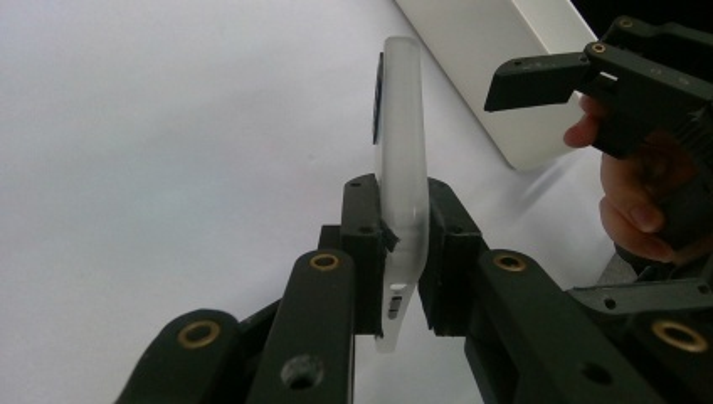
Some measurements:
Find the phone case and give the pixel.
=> (402, 152)
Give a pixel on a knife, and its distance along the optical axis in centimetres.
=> not in the image
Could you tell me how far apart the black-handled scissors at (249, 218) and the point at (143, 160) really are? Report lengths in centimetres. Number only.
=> not in view
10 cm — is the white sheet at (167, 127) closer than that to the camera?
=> no
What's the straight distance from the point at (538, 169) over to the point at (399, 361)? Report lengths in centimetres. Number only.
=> 26.2
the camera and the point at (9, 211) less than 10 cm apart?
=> no
